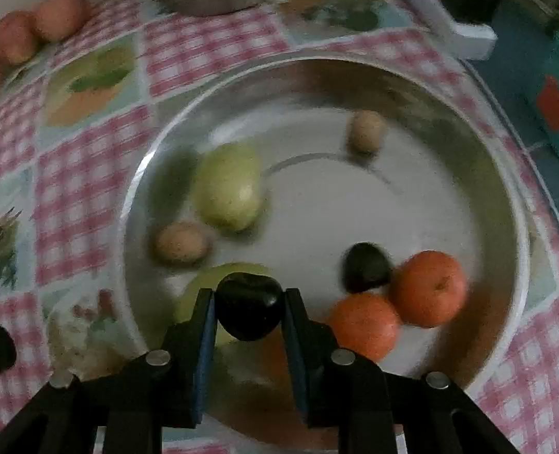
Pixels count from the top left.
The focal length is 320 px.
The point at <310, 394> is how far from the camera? Depth: 7.0 centimetres.
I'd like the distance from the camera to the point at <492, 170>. That's 15.5 centimetres.
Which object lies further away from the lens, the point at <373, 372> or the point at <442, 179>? The point at <442, 179>, it's more distant.
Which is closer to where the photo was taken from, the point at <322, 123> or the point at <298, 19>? That's the point at <322, 123>.
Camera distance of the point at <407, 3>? About 24.0 centimetres from the camera.
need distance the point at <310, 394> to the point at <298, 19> Close to 28.1 centimetres.
